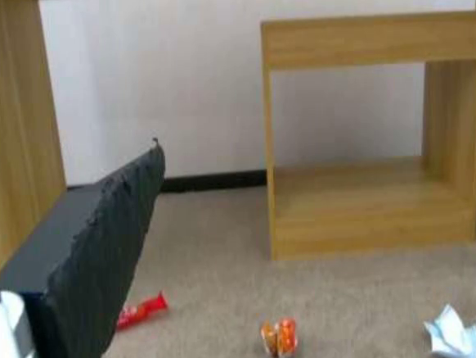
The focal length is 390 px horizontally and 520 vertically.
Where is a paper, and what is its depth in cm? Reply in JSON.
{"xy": [457, 343], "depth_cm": 74.3}
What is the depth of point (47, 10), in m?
1.388
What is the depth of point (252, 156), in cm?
152.6
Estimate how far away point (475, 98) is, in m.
1.046
